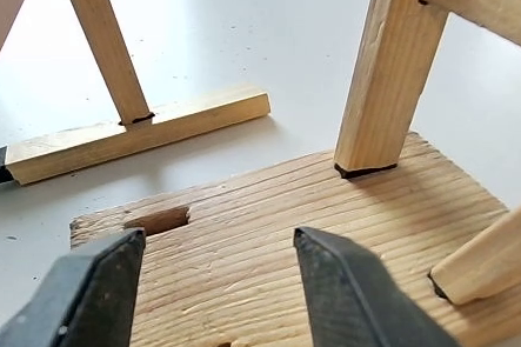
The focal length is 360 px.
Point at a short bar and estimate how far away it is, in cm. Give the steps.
Location: (104, 25)
Edges: (84, 35), (117, 21)
Span in the image = sqrt((117 - 84)^2 + (35 - 21)^2) = 36 px
True span ≈ 2.3 cm
Distance = focal length * true span / span in the image = 360 * 2.3 / 36 = 23.0 cm
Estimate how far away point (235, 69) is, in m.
0.361
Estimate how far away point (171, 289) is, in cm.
16.7
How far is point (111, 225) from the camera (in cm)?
20.0
